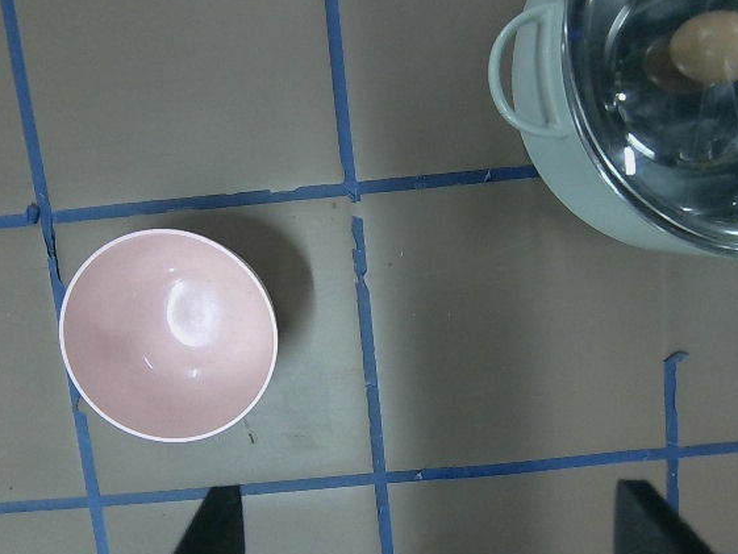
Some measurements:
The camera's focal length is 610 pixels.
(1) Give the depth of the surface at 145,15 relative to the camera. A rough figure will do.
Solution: 45 cm
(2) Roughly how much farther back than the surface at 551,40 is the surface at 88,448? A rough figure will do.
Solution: 17 cm
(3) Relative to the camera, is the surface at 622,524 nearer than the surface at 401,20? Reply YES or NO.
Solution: YES
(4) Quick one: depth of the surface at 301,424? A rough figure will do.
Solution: 50 cm
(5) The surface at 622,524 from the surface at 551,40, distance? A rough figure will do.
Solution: 27 cm
